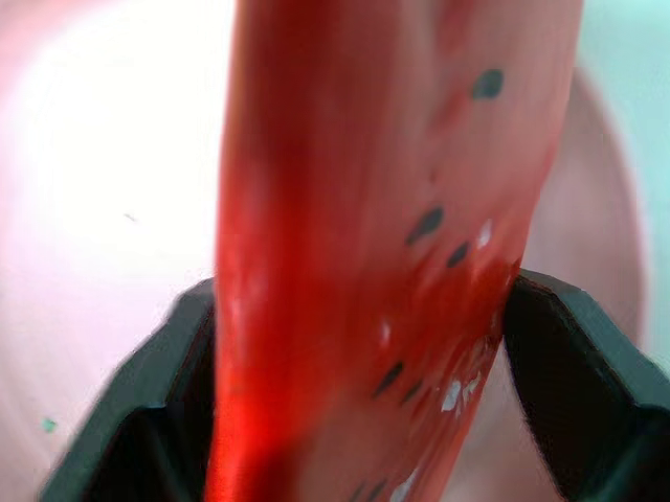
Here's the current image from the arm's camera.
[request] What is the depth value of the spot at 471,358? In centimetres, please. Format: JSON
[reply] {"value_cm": 8.3}
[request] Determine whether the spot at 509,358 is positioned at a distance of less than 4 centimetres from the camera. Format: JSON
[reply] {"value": false}
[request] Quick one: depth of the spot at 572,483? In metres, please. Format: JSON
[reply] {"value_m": 0.069}
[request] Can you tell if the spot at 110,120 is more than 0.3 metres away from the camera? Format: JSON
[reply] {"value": false}
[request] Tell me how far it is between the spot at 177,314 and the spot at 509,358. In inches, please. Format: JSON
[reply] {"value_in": 2.5}
